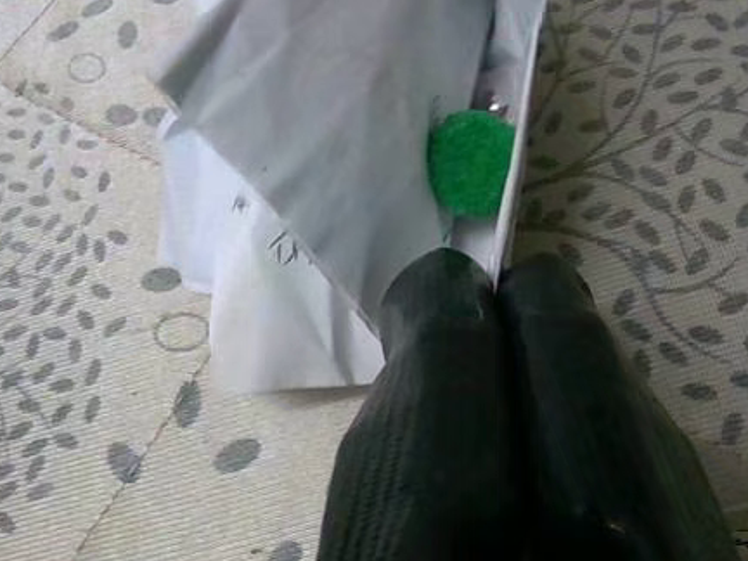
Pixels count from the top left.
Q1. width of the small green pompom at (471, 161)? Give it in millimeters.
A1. 15 mm

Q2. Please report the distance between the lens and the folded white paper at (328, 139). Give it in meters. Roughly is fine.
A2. 0.11 m

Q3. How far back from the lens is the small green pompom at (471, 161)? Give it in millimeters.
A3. 127 mm

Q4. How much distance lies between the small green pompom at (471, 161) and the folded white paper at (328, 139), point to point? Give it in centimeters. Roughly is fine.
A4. 3 cm

